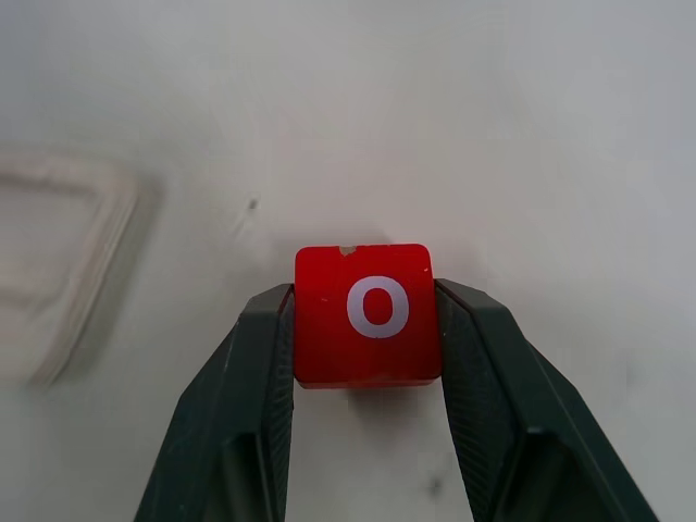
Judging from the image, how far is the spot at (x=509, y=357) from the spot at (x=325, y=293) in cm? A rough figure will do. Spell it out.
four centimetres
Determine whether the spot at (x=138, y=240) is positioned farther from the camera than the spot at (x=253, y=388).
yes
How far apart, point to point, are the spot at (x=216, y=414) and the spot at (x=468, y=339) in cm? A rough figure will do. Spell it out.
four centimetres
What's the distance between the spot at (x=138, y=240) and the spot at (x=257, y=380) in cm? A rough figure will do. Spell it out.
nine centimetres
What is the distance between the camera and the spot at (x=468, y=339) in cm? A rough figure will do. Spell it out.
seven centimetres
The spot at (x=257, y=380) is it farther from camera than the spot at (x=325, y=293)?
no
please estimate depth for the spot at (x=509, y=357)
Give it in cm. A rough figure will do. Spell it out.
seven centimetres
